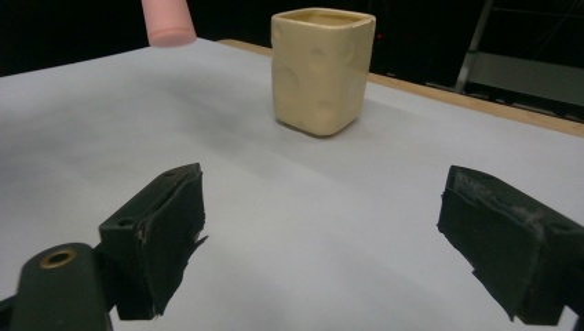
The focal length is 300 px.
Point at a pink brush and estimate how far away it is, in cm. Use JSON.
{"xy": [167, 15], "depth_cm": 20.9}
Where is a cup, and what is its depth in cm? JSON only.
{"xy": [321, 36], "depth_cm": 25.4}
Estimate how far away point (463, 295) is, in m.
0.174
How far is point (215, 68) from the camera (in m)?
0.496
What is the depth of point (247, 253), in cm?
19.8
